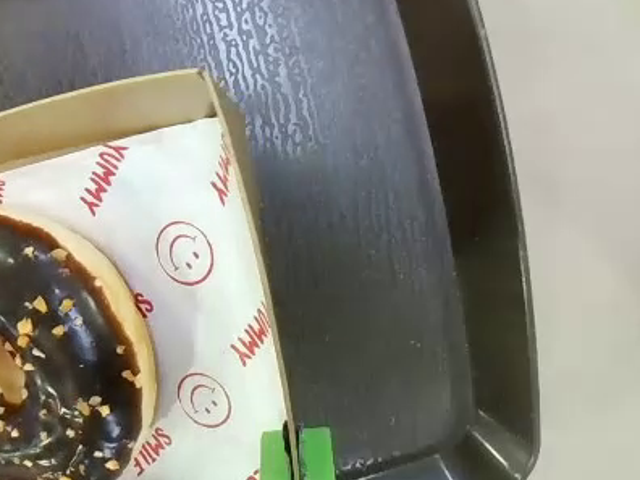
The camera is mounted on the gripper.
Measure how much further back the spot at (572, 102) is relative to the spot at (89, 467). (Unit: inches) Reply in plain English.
Close to 12.1 inches.

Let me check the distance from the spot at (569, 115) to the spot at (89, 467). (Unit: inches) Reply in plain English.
Close to 17.3 inches.

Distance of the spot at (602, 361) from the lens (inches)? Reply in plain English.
About 19.9 inches from the camera.

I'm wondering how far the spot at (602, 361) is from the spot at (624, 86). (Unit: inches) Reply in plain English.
Straight line: 9.8 inches.

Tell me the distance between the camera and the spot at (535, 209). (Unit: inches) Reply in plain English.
18.1 inches, roughly.

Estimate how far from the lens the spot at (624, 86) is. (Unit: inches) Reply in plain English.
Its depth is about 17.6 inches.

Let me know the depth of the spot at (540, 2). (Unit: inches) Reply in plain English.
That's 16.6 inches.

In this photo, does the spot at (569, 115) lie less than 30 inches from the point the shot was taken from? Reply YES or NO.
YES

